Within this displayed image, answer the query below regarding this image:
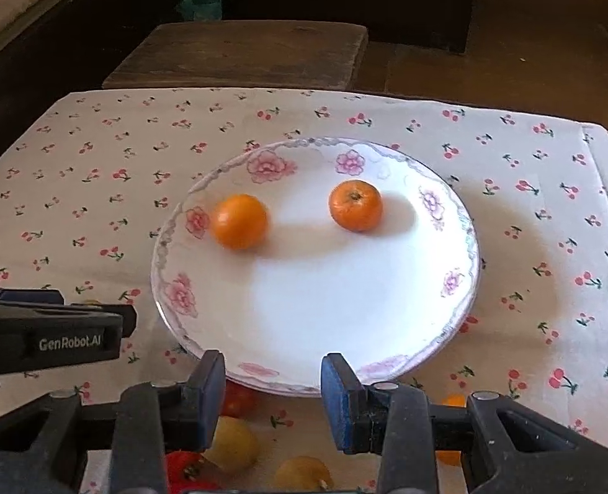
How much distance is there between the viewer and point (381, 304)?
0.864 feet

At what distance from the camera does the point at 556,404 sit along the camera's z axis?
0.714ft

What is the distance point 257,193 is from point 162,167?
105 mm

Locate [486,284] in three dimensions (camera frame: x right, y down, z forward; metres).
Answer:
(0.114, 0.023, 0.272)

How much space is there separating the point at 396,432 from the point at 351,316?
0.184m

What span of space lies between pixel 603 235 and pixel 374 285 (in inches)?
7.05

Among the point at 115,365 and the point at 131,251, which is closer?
the point at 115,365

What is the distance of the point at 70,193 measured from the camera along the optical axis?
0.354 meters

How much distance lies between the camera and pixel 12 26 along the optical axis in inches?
17.15

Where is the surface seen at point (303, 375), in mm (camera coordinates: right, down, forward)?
(0, 65, 230)

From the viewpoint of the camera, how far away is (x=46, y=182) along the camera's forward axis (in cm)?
36.7

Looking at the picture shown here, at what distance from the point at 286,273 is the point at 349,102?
188 mm

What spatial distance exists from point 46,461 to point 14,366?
0.311ft

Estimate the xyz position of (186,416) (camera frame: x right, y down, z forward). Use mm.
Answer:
(-25, 36, 92)

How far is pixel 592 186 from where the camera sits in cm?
31.6

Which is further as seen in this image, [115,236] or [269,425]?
[115,236]

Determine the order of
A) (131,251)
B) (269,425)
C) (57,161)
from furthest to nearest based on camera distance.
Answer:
(57,161)
(131,251)
(269,425)

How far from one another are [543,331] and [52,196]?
38.3 cm

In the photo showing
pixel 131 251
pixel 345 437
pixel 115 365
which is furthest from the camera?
pixel 131 251

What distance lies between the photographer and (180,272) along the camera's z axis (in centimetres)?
26.7

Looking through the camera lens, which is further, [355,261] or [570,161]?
[570,161]

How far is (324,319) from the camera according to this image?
0.856 ft

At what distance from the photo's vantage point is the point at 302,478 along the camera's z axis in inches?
7.44
